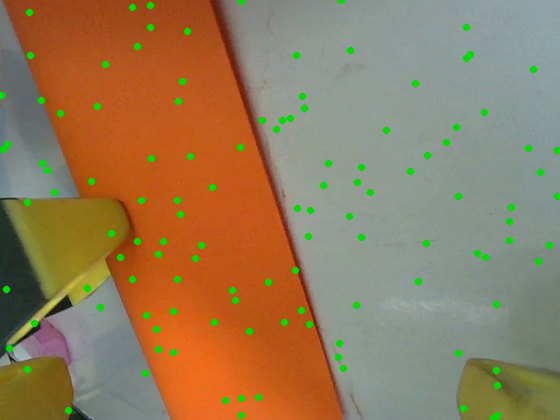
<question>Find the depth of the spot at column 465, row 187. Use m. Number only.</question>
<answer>0.099</answer>
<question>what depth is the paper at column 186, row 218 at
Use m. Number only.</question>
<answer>0.157</answer>
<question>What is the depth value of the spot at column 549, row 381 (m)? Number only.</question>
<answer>0.080</answer>
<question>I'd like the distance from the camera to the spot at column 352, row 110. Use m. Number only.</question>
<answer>0.114</answer>
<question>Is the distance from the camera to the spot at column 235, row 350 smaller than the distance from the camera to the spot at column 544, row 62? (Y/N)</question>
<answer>N</answer>
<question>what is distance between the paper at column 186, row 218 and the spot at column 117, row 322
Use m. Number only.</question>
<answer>0.160</answer>
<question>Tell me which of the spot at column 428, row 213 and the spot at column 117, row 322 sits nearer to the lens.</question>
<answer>spot at column 428, row 213</answer>
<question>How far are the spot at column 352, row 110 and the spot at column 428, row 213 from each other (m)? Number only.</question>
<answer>0.033</answer>
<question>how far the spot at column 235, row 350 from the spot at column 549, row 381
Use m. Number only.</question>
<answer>0.110</answer>
